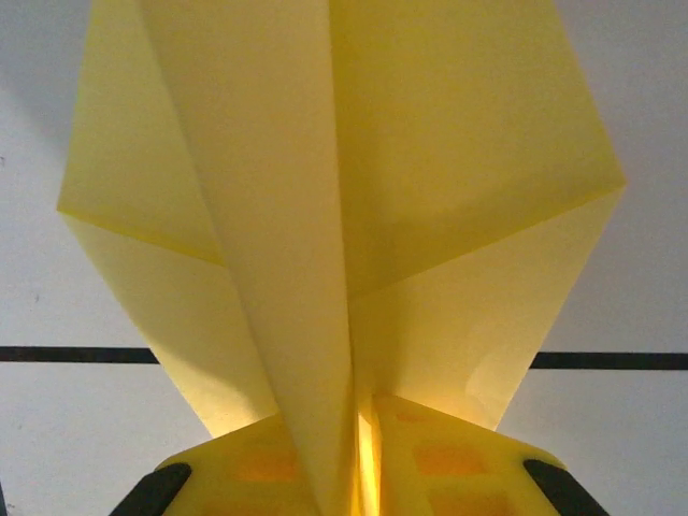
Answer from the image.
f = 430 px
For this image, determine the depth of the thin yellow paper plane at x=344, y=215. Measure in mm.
about 84 millimetres
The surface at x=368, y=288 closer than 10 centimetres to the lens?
yes
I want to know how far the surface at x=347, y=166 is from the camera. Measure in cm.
about 8.1 centimetres
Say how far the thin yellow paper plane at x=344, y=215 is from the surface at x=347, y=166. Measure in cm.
about 1.0 centimetres
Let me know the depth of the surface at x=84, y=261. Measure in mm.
about 91 millimetres
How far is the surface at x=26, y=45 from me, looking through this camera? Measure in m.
about 0.082 metres
